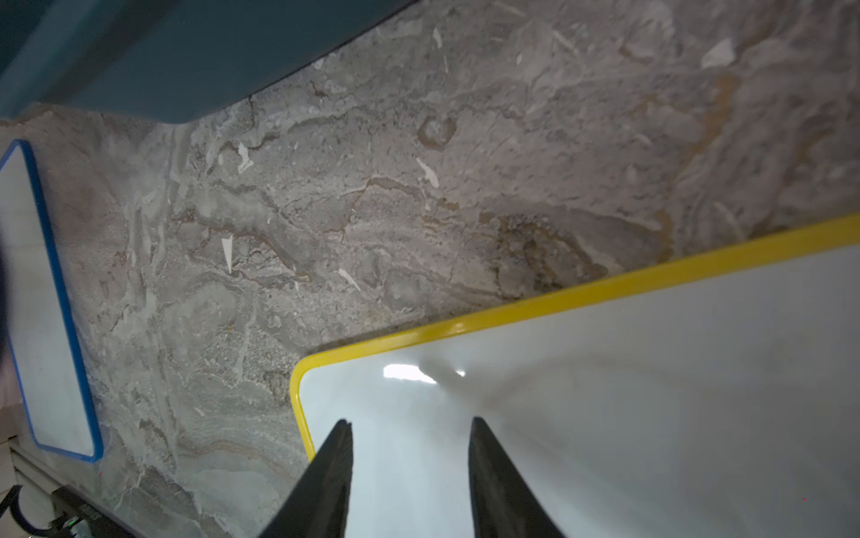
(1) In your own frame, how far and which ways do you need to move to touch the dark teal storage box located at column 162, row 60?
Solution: left 8.5 cm, up 10.0 cm, forward 5.5 cm
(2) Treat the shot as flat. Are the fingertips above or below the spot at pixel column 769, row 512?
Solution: above
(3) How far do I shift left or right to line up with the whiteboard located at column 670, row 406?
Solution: right 7.4 cm
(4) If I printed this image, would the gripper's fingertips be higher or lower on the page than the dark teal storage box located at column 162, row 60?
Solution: lower
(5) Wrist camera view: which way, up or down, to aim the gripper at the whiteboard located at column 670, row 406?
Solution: up
